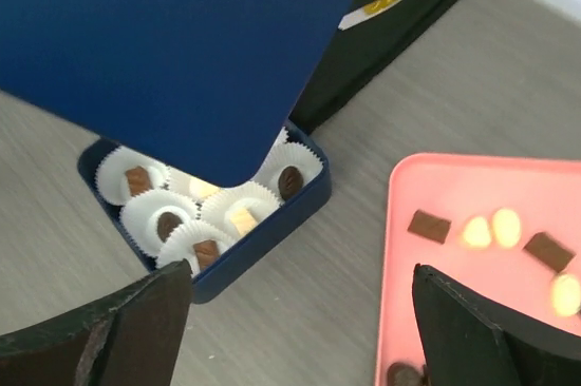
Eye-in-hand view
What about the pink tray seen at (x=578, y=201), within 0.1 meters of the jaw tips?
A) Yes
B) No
B
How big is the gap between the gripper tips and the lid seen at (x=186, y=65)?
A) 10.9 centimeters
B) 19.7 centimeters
A
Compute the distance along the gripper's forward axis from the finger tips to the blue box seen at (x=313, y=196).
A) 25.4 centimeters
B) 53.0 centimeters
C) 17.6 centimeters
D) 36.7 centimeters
C
